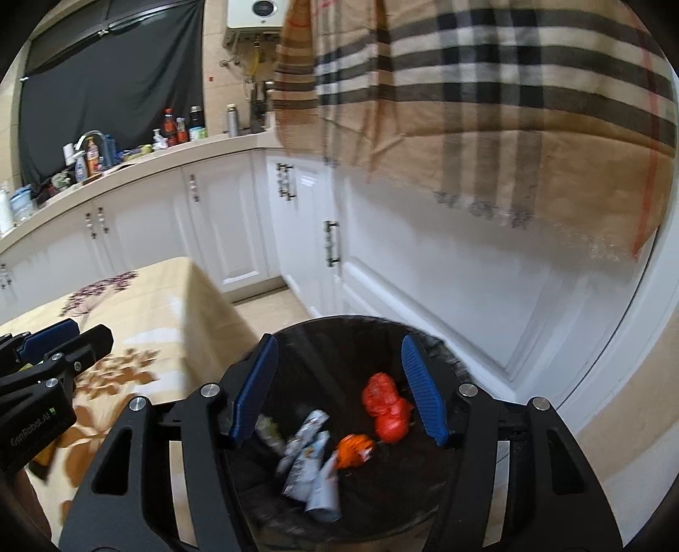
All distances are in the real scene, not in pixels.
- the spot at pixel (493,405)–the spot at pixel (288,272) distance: 1124 millimetres
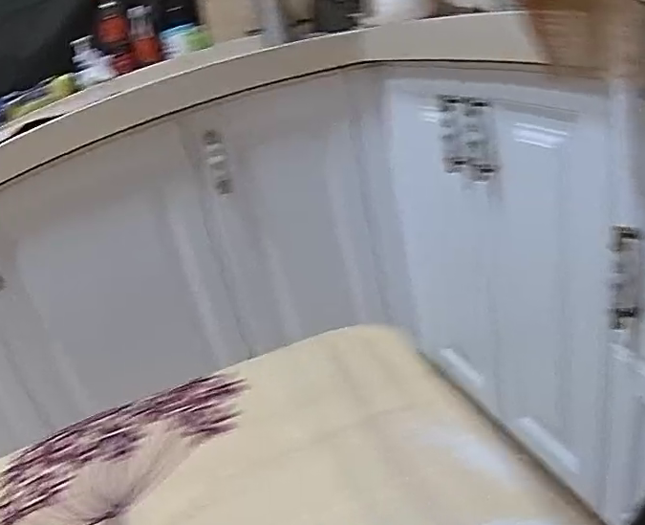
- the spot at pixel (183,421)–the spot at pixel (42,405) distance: 869 millimetres
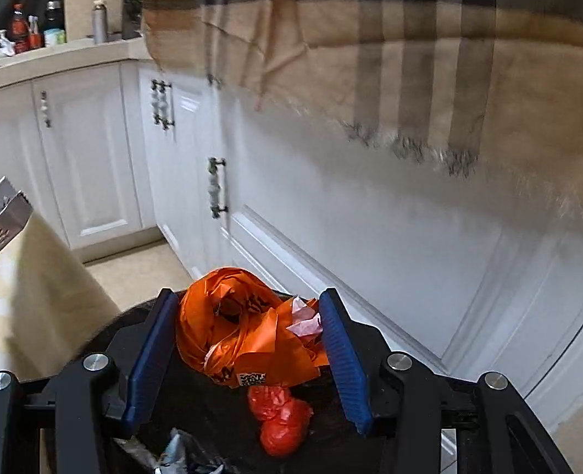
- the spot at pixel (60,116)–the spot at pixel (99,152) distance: 186 millimetres
